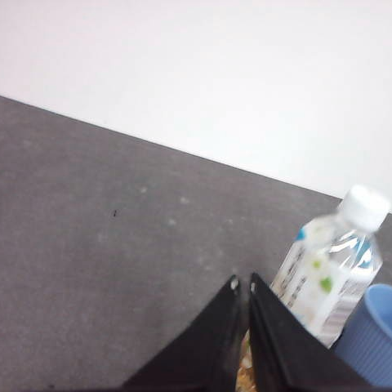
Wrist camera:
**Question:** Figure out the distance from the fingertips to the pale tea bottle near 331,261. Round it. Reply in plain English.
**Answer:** The distance separating the pale tea bottle near 331,261 from the fingertips is 14 cm.

